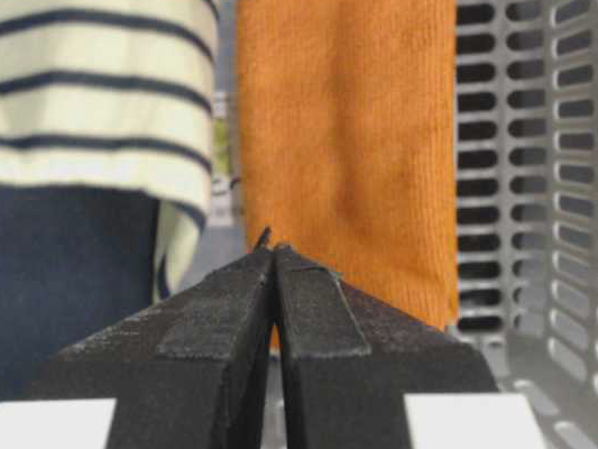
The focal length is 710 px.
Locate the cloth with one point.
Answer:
(346, 135)

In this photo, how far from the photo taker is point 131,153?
20.9 centimetres

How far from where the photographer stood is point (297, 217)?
10.27 inches

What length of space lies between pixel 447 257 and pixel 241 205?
80mm

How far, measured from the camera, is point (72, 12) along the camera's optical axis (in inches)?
7.87

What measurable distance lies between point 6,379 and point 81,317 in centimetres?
3.5

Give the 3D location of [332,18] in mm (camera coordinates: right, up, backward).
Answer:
(12, 70, -245)

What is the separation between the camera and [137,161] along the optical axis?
20.9 cm

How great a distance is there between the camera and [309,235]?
0.851 feet

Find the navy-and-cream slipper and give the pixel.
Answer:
(77, 91)

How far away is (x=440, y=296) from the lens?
243mm

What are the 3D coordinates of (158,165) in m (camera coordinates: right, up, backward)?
(-0.042, 0.017, -0.211)

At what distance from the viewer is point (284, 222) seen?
26.1cm

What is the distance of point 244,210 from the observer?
0.268m

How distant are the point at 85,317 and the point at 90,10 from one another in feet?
0.352
